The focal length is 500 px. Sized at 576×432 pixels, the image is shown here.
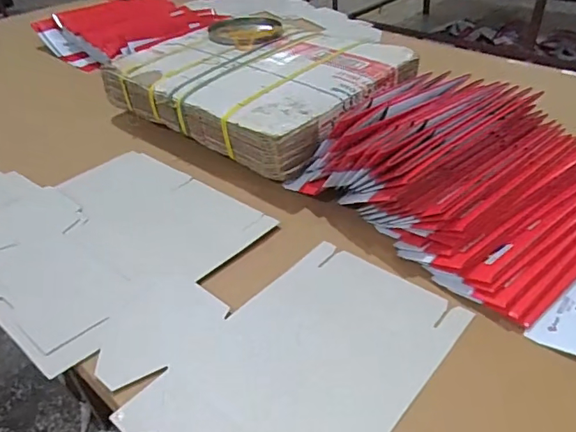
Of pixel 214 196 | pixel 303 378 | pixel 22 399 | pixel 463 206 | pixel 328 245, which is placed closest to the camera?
pixel 303 378

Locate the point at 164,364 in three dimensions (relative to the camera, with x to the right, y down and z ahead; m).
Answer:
(-0.141, 0.169, 0.573)

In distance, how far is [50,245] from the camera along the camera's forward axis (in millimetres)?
753

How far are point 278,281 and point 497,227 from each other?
30.4 centimetres

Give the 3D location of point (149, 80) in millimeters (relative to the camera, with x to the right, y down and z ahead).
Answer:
(-267, -260, 968)

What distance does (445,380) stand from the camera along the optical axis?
56.1 cm

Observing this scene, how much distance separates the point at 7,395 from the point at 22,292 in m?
0.884

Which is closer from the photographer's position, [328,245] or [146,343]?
[146,343]

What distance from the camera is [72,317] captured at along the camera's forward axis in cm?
63.1

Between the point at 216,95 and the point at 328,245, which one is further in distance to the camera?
the point at 216,95

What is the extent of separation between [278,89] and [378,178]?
1.014ft

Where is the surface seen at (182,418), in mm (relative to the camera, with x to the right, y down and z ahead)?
(-110, 211, 523)

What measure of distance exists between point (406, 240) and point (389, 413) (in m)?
0.250

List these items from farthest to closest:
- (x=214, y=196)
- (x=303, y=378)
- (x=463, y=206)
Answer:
(x=214, y=196), (x=463, y=206), (x=303, y=378)

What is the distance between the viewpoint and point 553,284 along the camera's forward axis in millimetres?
646

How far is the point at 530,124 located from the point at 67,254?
0.736 metres

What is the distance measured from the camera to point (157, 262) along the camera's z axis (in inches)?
27.76

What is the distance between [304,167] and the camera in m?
0.843

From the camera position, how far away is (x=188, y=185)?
861 mm

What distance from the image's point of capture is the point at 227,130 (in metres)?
0.855

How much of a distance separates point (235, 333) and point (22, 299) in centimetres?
29.2

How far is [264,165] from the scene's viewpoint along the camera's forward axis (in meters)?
0.842

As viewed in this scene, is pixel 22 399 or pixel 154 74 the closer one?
pixel 154 74
